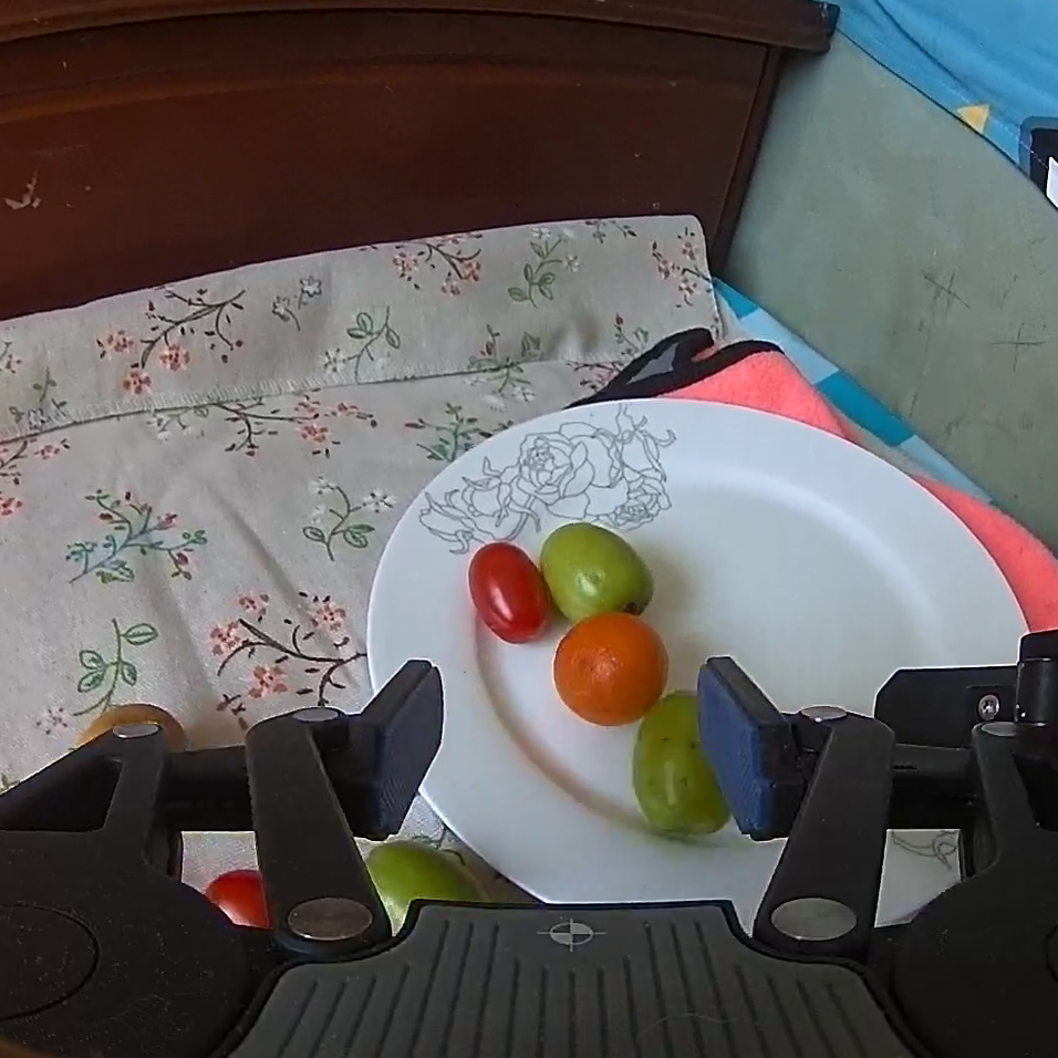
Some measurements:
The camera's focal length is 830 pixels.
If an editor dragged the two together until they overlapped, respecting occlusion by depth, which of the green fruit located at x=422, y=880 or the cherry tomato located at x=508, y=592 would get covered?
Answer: The cherry tomato
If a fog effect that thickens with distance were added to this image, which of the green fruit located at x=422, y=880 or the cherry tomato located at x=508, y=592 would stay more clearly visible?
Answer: The green fruit
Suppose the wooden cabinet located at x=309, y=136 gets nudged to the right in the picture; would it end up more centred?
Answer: Yes
